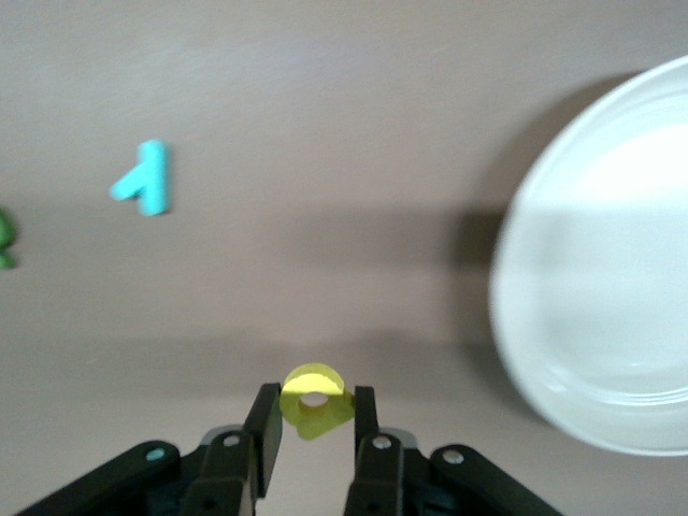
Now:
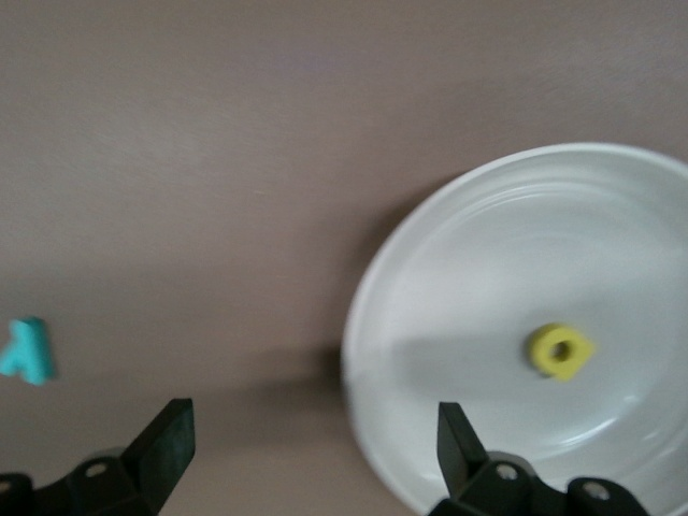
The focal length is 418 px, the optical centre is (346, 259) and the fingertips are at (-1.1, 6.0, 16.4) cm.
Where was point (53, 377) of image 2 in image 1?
[168, 212]
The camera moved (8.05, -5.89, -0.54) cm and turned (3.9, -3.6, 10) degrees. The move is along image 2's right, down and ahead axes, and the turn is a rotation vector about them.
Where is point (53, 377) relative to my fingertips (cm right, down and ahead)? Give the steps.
Same point in image 1: (168, 212)
Lens distortion: small
With the camera's turn undone = (168, 212) rotated by (-3.9, 3.6, -10) degrees = (196, 270)
Shift in x = 196 - 53 = 143 px
Pixels from centre = 196 - 346 = -150 px
Depth = (focal length * move right - pixels from centre * move ahead) / shift = (418 * 8.05 - (-150) * (-0.54)) / 143 = (3364.9 - 81) / 143 = 3283.9 / 143 = 23.0 cm
Right of the camera: about -16.4 cm
Down from the camera: about 6.6 cm
From the fingertips = (right, down, depth) - fingertips = (-16.4, 6.6, 23.0) - (-1.1, 6.0, 16.4) = (-15.3, 0.6, 6.6) cm
Between the fingers? no
